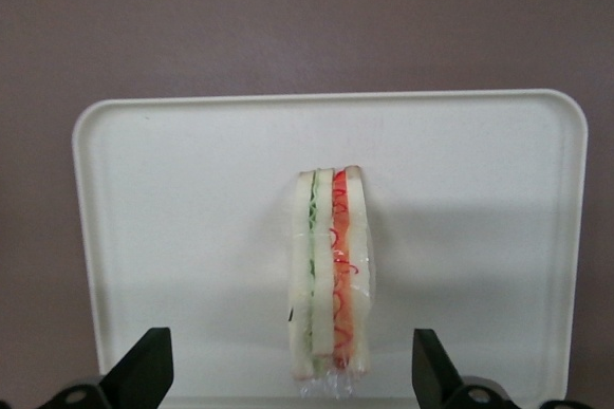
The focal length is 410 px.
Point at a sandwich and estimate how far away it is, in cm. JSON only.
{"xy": [330, 282], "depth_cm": 24.5}
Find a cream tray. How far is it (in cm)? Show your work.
Location: (175, 228)
Edges: (86, 266), (578, 255)
Span in pixels = sqrt((578 - 86)^2 + (266 - 255)^2) = 492 px
Real span ≈ 38.4 cm
Depth = focal length * real span / span in pixels = 410 * 38.4 / 492 = 32.0 cm
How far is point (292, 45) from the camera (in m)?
0.300
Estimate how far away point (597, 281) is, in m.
0.317
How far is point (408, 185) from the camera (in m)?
0.311
